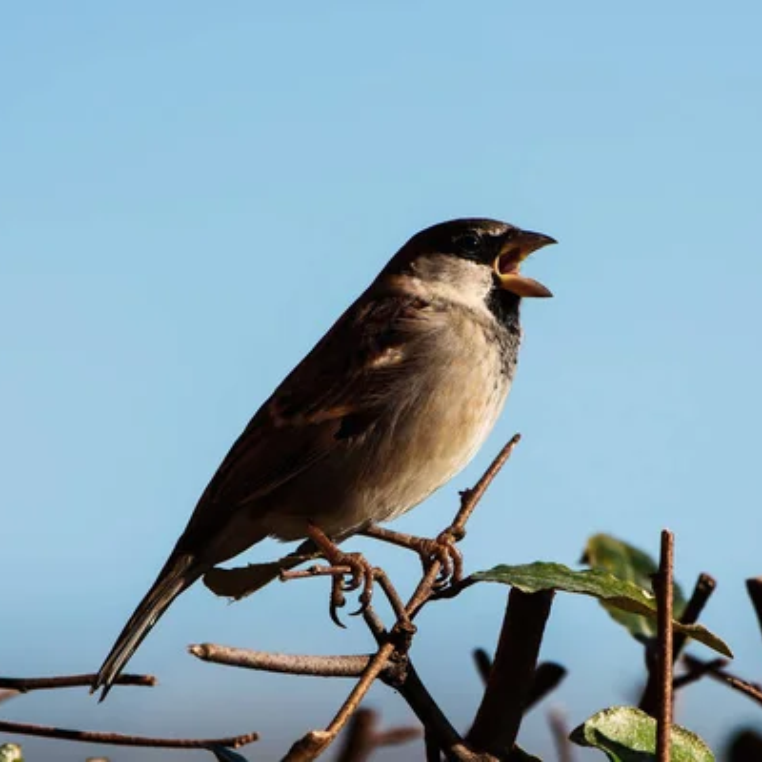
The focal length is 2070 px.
camera-to-bird @ column 366, row 412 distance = 467 millimeters
the bird @ column 366, row 412 real-world length = 145 millimeters
